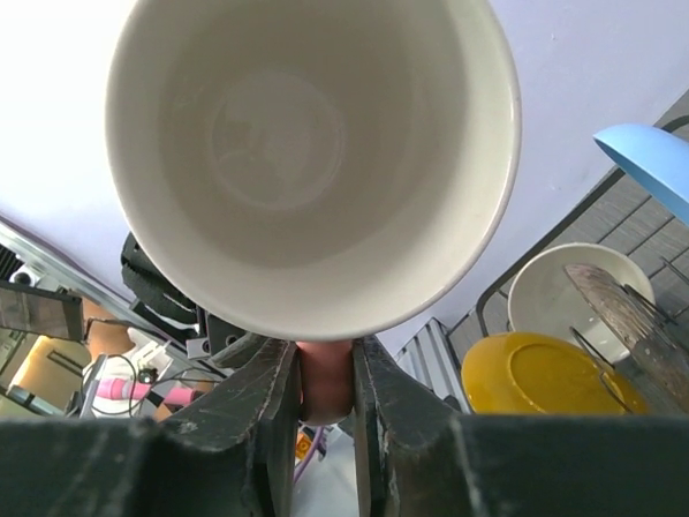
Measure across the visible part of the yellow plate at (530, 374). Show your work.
Actual size ≈ 11.0 cm
Edges: (461, 372), (598, 374)
Size in pixels = √((598 - 461)² + (374 - 372)²) = 137 px
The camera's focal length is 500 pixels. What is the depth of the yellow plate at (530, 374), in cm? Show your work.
Distance = focal length · actual size / size in pixels = 500 · 11.0 / 137 = 40.1 cm
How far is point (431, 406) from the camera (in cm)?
8.5
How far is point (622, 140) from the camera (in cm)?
30.0
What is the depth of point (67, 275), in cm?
79.5
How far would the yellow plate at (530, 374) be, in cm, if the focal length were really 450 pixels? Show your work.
Distance = focal length · actual size / size in pixels = 450 · 11.0 / 137 = 36.1 cm
